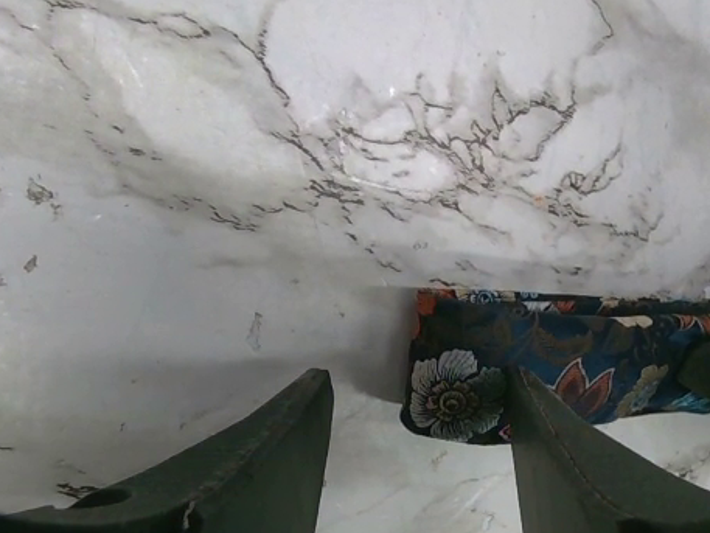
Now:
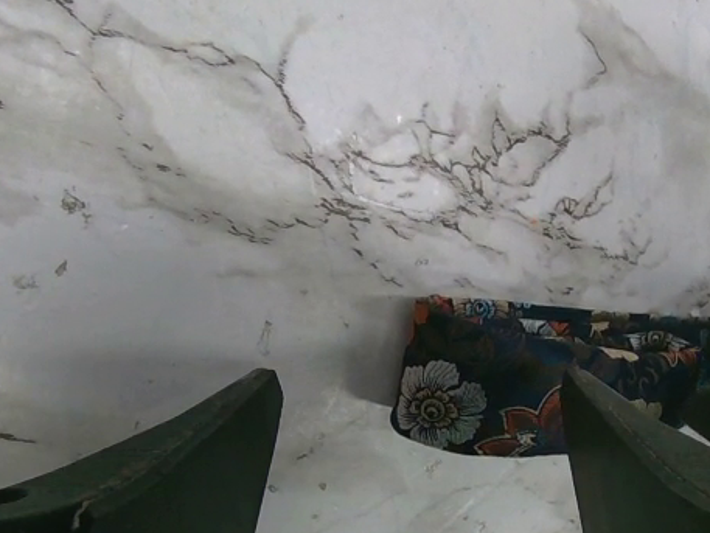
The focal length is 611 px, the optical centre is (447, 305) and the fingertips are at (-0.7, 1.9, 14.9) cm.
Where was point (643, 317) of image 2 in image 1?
[653, 301]
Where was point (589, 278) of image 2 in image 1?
[598, 257]
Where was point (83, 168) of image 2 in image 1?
[48, 154]
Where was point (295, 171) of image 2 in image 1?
[281, 152]
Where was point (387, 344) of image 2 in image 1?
[389, 333]
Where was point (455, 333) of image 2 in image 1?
[468, 319]
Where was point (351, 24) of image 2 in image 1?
out of view
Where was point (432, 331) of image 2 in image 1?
[442, 320]
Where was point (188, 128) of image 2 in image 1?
[162, 107]
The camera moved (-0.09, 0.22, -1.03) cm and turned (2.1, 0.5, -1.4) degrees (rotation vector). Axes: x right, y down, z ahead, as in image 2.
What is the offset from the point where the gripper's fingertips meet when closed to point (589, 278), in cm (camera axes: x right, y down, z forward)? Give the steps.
In image 1: (598, 257)
Lens distortion: small
Without the rotation = (598, 257) rotated by (-2.1, -0.5, 1.4) degrees = (593, 283)
Parallax in y = 283 - 278 = 5 px, too small to triangulate
Depth ≈ 21.8 cm
Right of the camera = (x - centre x) · depth / focal length = (589 - 447) · 21.8 / 611 = 5.1 cm
Down from the camera = (y - centre y) · depth / focal length = (278 - 305) · 21.8 / 611 = -1.0 cm
From the fingertips = (right, down, depth) - fingertips = (5.1, -1.0, 21.8) - (-0.7, 1.9, 14.9) = (5.8, -2.9, 6.9) cm
Between the fingers? no
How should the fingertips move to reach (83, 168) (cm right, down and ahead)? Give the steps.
In image 1: (48, 154)
Lens distortion: small
Without the rotation = (48, 154) rotated by (-2.1, -0.5, 1.4) degrees = (47, 167)
Parallax in x = 47 - 83 = -36 px
Pixels from centre = 47 - 447 = -400 px
Depth = (focal length · move right - pixels from centre · move ahead) / parallax = (611 · (-0.09) - (-400) · (-1.03)) / (-36) = (-54.99 - 412) / (-36) = -466.99 / (-36) = 13.0 cm
Right of the camera ≈ -7.9 cm
Down from the camera ≈ -3.0 cm
From the fingertips = (right, down, depth) - fingertips = (-7.9, -3.0, 13.0) - (-0.7, 1.9, 14.9) = (-7.2, -4.9, -1.9) cm
Between the fingers? no
